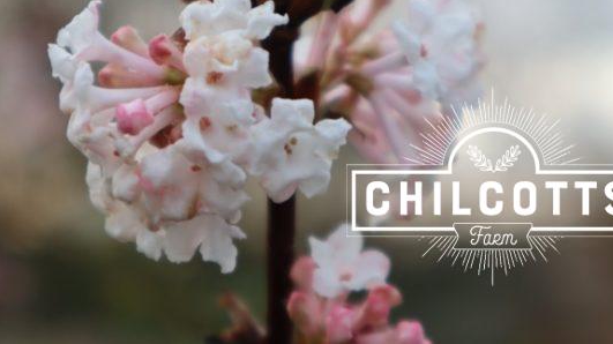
Q: How far back from the lens is the pink tinged bud at (122, 77)?
A: 16.9 cm.
Q: Tell me how far it is between the pink tinged bud at (122, 77) and the flower head cluster at (187, 127).
A: 1.4 cm.
Q: What's the camera depth reading for the flower head cluster at (187, 127)?
A: 16.0 cm.
Q: Hey, how wide's the flower head cluster at (187, 127)?
A: 3.5 cm.
